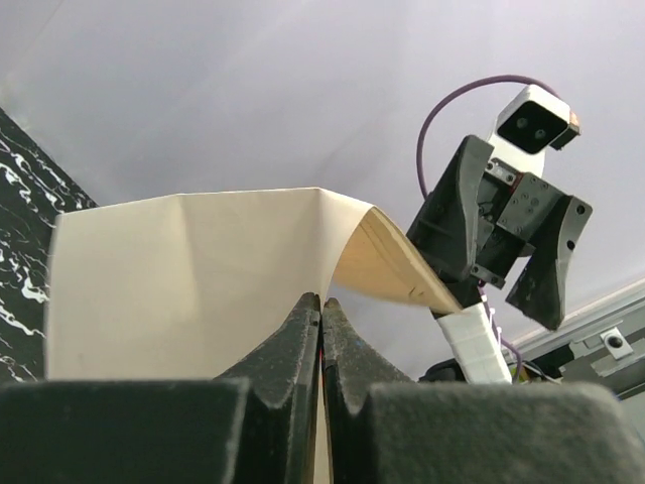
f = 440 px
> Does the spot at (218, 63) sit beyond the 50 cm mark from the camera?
yes
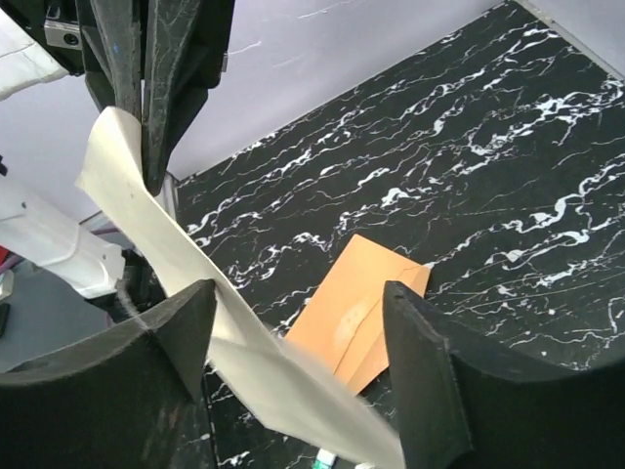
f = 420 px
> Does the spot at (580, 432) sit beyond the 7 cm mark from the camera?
no
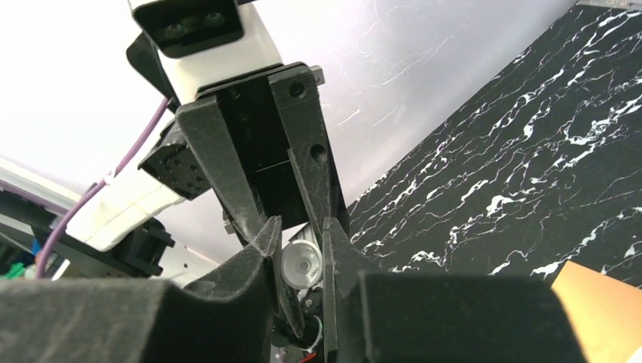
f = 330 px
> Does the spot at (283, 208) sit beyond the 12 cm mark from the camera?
yes
